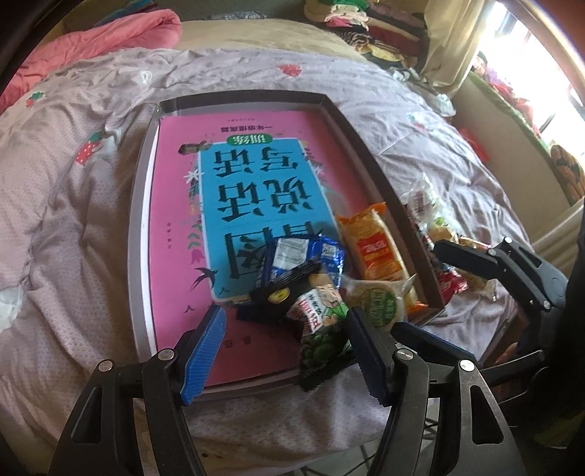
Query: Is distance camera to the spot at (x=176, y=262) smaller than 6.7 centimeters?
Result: no
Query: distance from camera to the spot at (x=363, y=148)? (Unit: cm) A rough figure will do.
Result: I'd estimate 22 centimeters.
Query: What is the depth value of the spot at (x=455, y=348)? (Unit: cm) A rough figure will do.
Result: It's roughly 9 centimeters from the lens.
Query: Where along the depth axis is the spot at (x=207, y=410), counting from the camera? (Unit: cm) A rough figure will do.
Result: Roughly 11 centimeters.
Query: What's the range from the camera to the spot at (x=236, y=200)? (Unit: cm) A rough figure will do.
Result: It's about 19 centimeters away.
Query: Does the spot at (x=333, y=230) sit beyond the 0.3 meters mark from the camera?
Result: no
